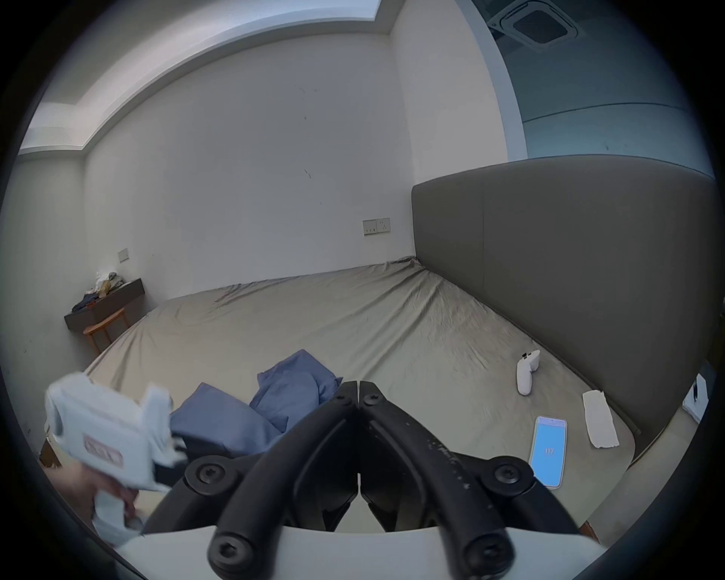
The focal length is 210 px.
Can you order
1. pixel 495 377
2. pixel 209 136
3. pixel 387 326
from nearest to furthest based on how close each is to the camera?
pixel 495 377 → pixel 387 326 → pixel 209 136

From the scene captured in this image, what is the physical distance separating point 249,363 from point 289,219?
0.964 metres

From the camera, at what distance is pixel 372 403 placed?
0.082 meters

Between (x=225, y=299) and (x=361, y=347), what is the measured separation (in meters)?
0.948

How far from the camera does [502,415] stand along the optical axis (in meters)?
0.311

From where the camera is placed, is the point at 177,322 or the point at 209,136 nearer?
the point at 177,322

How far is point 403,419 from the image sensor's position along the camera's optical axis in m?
0.071

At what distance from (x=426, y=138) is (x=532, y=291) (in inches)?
39.38

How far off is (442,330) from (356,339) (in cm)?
26.6

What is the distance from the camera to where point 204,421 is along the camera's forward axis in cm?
33.0

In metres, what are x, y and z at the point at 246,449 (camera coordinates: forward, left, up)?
(0.275, 0.206, -0.281)

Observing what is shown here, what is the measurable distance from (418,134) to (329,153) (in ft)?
1.829

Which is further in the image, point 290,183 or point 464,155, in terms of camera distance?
point 290,183

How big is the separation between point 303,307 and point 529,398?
849 mm

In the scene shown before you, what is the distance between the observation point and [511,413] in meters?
0.309

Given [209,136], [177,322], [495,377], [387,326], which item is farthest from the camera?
[209,136]

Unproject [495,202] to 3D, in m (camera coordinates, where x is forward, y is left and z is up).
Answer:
(0.545, -0.411, 0.273)

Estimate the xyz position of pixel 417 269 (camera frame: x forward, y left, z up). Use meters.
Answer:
(1.209, -0.319, 0.120)

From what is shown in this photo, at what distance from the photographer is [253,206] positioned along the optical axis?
1.187m

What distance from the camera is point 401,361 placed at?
0.521m

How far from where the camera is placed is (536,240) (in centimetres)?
42.7

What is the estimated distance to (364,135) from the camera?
3.677 ft

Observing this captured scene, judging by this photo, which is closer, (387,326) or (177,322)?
(387,326)
